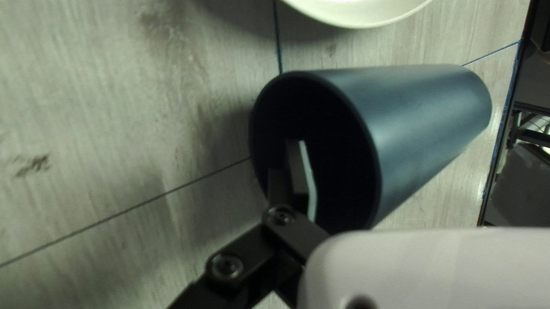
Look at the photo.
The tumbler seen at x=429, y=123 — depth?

About 16.0 cm.

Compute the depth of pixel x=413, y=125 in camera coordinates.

Roughly 15.0 cm.

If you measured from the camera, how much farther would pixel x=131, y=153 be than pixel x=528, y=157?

3.0 cm.

